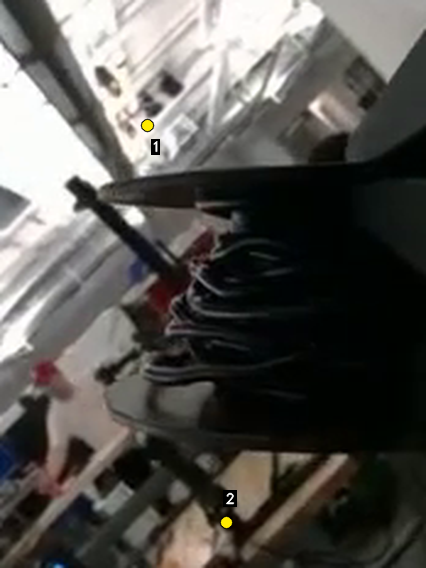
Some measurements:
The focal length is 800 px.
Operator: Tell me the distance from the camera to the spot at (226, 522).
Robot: 231 cm
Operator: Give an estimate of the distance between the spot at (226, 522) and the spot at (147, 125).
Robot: 312 cm
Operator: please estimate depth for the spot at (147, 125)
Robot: 491 cm
